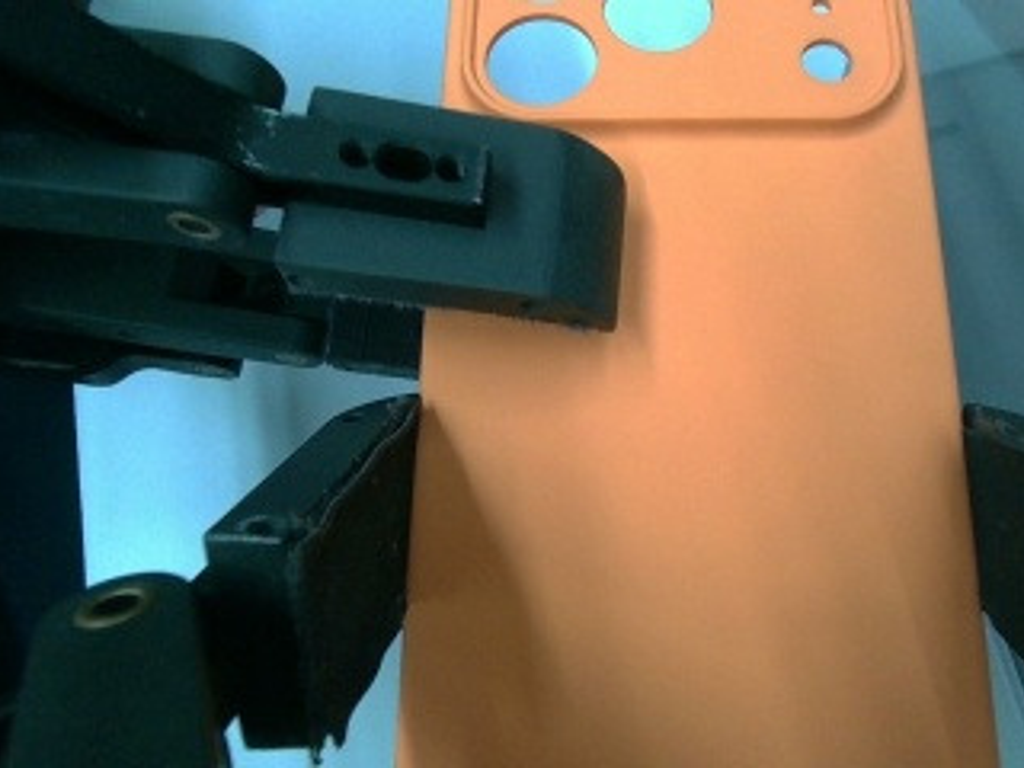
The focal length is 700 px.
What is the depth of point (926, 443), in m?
0.082
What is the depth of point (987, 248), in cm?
17.8
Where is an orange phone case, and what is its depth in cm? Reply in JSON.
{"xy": [696, 603], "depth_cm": 8.0}
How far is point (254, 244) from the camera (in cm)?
7.8
